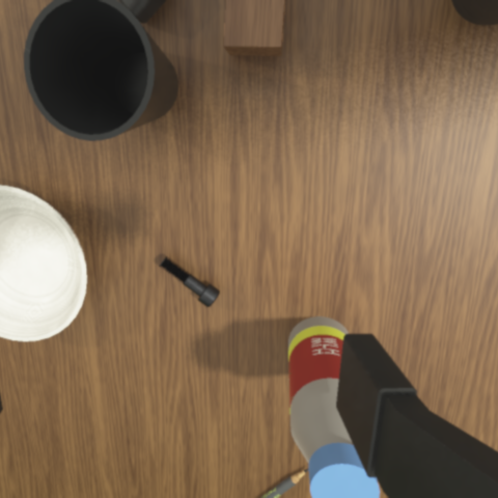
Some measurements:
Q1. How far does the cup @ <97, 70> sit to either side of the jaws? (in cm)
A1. 5.6 to the left

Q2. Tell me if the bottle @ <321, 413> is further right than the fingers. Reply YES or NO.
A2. YES

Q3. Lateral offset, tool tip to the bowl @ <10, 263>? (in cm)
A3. 14.4 to the left

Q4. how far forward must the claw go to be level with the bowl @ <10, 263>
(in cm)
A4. 21.6

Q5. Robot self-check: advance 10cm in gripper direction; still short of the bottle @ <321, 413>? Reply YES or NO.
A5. NO

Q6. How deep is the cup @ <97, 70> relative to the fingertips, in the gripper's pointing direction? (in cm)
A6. 17.8

